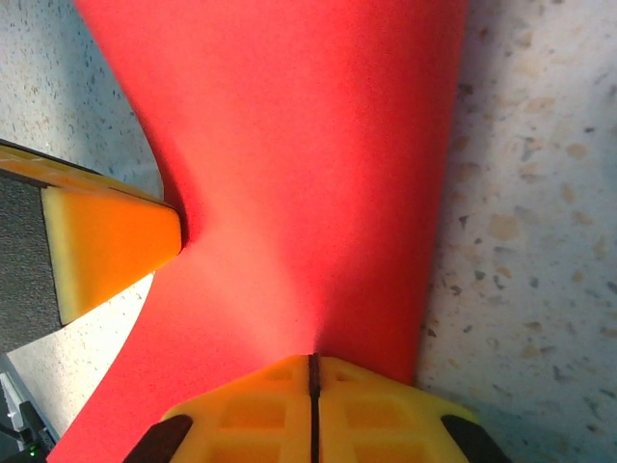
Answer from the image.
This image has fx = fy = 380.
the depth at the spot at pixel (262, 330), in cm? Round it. about 10 centimetres
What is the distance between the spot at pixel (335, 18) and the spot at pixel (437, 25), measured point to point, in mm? about 17 millimetres
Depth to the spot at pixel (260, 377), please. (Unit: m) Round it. about 0.08 metres
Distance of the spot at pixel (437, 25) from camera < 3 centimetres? no
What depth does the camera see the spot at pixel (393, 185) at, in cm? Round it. about 7 centimetres
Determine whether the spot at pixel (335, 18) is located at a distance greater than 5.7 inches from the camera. no
